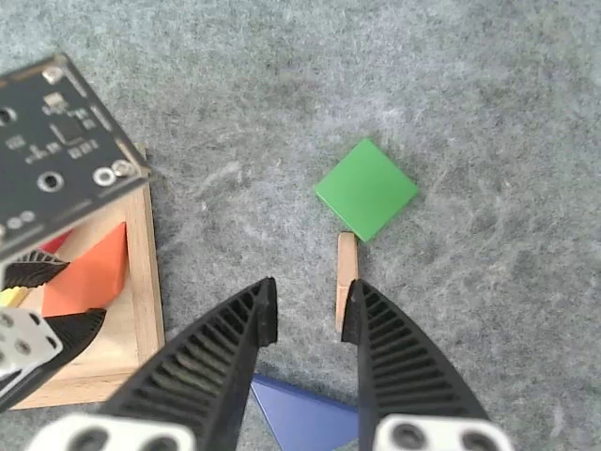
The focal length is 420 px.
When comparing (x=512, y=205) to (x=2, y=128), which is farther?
(x=512, y=205)

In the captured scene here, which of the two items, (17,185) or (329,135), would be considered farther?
(329,135)

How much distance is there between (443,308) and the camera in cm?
20.2

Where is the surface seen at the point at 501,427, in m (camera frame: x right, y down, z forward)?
(0.089, 0.094, 0.198)

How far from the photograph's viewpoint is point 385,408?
83 mm

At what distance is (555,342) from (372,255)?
94 mm

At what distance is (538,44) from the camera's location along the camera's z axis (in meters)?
0.20

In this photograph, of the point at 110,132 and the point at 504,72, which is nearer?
the point at 110,132

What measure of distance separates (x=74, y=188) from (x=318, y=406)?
14.9 cm

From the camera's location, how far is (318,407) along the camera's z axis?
0.641 ft

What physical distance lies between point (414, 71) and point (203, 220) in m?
0.13

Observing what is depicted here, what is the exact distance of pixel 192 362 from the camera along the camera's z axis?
0.09 m

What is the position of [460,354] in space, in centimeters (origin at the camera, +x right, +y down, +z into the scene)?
(7.1, 6.1, 20.1)

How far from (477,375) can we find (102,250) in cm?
18.7

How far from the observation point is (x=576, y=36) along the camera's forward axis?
20.4 centimetres

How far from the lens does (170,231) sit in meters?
0.21

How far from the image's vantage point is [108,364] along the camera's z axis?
0.21 m

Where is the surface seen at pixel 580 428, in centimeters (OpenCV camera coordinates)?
(12.6, 9.4, 19.6)

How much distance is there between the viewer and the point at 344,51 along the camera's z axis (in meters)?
0.21

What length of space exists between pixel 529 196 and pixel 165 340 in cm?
18.9

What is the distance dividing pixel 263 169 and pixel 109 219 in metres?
0.08
